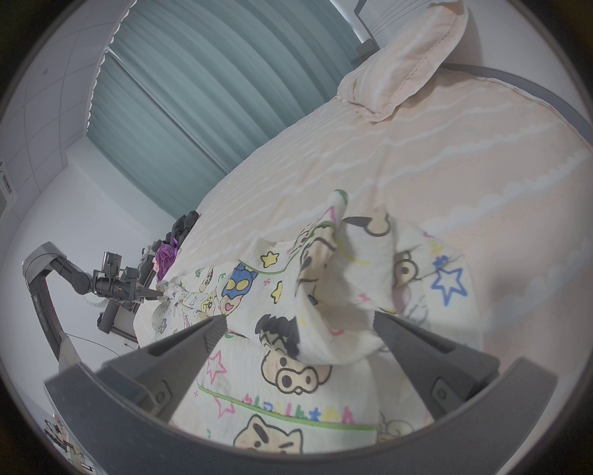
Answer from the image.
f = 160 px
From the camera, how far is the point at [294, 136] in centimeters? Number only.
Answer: 59.2
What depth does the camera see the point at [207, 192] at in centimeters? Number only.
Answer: 187.0
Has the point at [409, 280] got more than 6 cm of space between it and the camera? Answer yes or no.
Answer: yes
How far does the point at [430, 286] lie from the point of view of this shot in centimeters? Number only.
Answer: 7.6
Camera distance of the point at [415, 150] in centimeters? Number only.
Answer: 15.5
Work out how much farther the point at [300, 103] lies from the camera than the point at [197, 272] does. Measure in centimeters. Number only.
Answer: 77.4
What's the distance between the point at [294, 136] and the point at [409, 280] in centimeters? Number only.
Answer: 67.7
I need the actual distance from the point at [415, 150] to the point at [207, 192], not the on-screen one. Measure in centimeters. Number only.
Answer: 220.9
